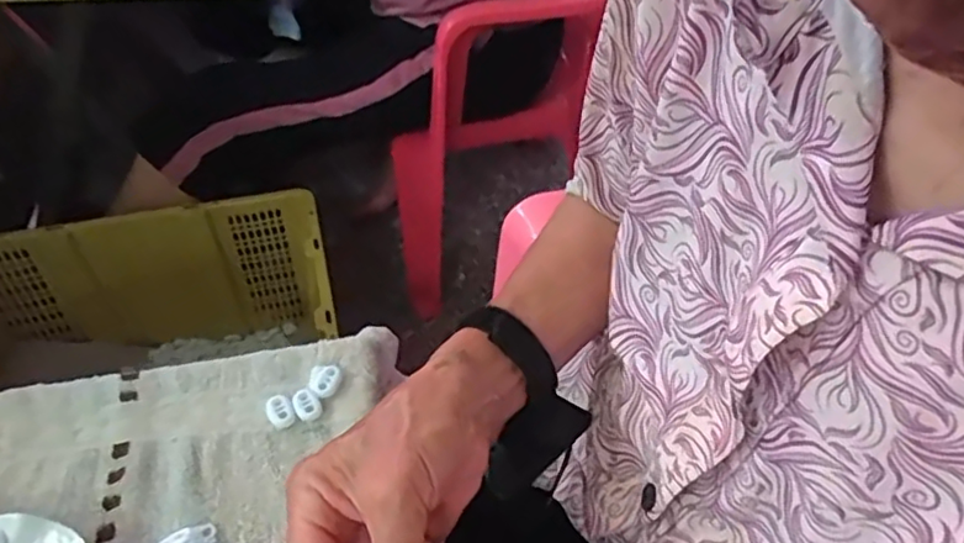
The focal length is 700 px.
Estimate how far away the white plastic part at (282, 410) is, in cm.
42.7
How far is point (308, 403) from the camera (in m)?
0.43
